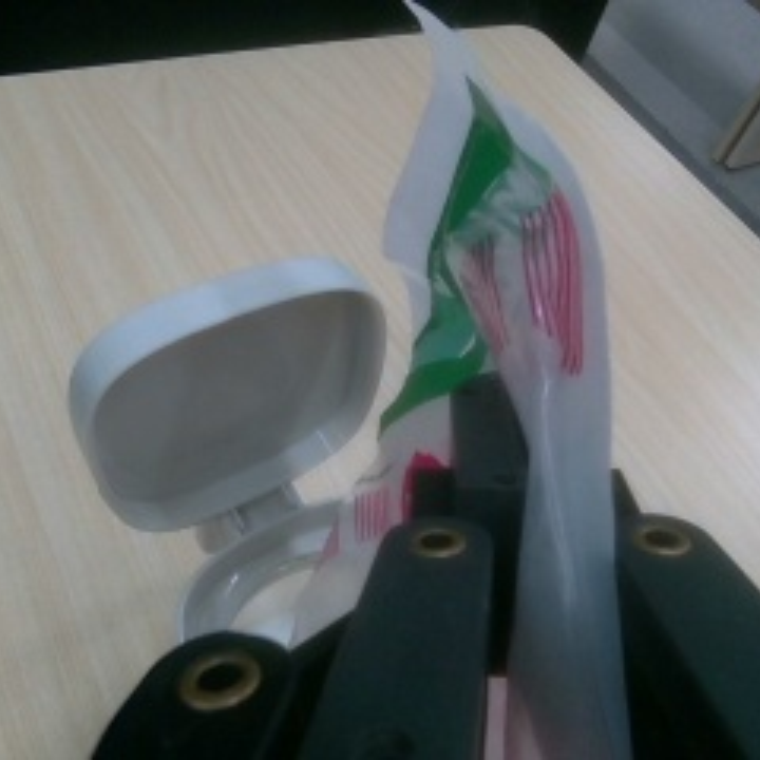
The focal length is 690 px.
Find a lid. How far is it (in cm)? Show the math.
Location: (226, 381)
Edge pixels: (84, 452), (380, 325)
Size in the image = sqrt((380 - 84)^2 + (452 - 325)^2) = 322 px
Physical size: about 7.3 cm
Depth = focal length * physical size / size in the image = 690 * 7.3 / 322 = 15.6 cm
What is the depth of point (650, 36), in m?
1.960
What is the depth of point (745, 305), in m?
0.460
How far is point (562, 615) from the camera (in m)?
0.070
